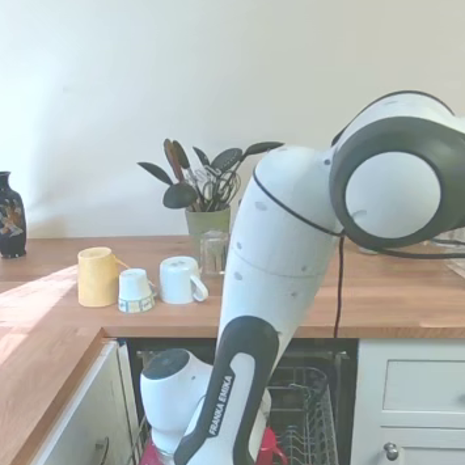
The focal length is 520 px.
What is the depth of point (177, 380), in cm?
68.4
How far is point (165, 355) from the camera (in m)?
0.72
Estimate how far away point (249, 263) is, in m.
0.59
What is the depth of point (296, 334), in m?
0.57
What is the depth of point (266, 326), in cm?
56.8
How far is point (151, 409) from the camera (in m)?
0.71
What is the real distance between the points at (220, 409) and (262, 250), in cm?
21.3
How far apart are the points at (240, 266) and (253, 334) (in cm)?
8.5
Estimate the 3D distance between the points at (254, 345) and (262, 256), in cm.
9.9
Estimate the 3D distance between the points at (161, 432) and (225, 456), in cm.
13.3
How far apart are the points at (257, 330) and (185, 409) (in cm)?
19.2
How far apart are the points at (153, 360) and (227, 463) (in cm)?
17.5
